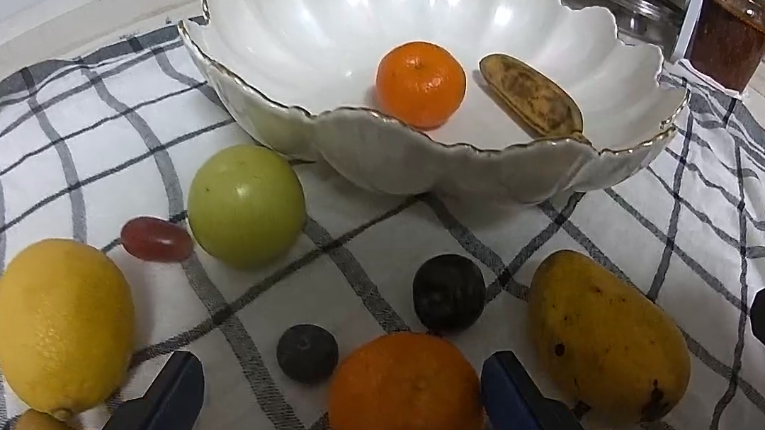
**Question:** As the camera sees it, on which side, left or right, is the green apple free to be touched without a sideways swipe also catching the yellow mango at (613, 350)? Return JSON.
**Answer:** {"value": "left"}

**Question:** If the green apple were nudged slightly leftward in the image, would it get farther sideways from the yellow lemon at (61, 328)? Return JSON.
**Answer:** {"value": "no"}

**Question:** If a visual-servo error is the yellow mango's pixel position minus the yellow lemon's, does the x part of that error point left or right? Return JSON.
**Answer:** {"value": "right"}

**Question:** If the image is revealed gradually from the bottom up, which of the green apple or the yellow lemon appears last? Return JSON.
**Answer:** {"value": "the green apple"}

